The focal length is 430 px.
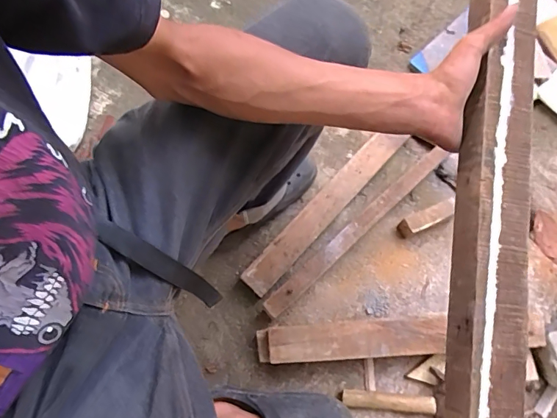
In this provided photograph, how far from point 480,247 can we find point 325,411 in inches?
19.19

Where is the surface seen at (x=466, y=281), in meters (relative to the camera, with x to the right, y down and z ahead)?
(0.171, 0.066, 0.392)

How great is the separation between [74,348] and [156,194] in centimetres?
17.5

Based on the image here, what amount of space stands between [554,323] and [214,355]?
2.186 feet

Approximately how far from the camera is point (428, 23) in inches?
41.72

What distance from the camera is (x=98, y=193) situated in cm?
47.4

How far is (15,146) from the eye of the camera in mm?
283

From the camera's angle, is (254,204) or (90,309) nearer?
(90,309)

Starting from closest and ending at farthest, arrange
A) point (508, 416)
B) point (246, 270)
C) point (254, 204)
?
point (508, 416), point (254, 204), point (246, 270)

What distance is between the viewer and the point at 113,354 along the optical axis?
45.3 centimetres

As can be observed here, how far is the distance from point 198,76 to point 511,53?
1.012 feet

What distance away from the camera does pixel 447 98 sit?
1.327 feet

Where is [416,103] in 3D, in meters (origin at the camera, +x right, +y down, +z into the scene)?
(0.130, -0.099, 0.406)

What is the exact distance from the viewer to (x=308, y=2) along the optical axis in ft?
1.55

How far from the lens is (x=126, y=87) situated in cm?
97.7

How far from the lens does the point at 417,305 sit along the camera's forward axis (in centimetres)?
86.4

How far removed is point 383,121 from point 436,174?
0.58 m

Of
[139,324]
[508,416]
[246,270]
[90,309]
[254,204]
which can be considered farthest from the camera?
[246,270]

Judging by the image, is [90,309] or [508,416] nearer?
[508,416]

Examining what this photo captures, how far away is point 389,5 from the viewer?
1.07m

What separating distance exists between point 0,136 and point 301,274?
61.5 centimetres

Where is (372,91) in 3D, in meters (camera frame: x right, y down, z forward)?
(0.089, -0.112, 0.412)
